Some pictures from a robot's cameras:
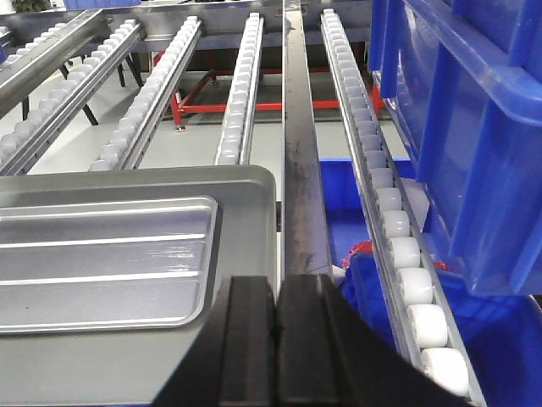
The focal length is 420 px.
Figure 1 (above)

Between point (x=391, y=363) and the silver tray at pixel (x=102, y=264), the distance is 13in.
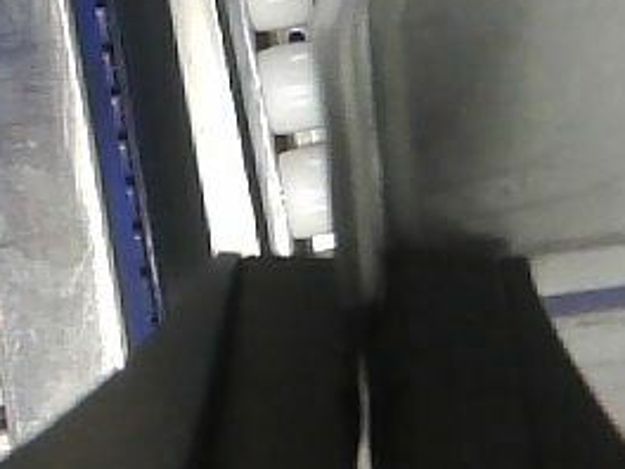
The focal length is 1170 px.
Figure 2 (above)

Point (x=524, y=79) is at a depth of 5in.
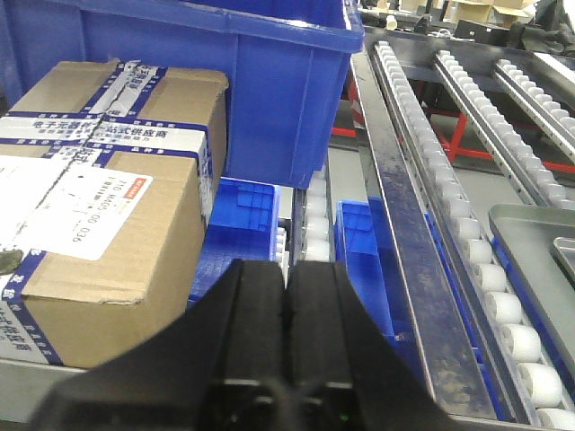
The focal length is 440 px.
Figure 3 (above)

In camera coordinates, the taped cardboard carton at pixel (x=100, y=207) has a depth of 10in.
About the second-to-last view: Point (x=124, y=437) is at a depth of 3in.
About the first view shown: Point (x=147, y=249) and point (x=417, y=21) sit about 13in from each other.
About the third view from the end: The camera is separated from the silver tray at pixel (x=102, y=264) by 14in.
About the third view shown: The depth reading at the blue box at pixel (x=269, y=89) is 16in.
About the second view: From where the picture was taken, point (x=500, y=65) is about 5in away.
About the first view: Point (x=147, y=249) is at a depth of 15in.
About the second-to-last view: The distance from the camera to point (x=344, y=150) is 4in.
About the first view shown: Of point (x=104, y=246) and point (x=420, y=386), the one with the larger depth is point (x=104, y=246).
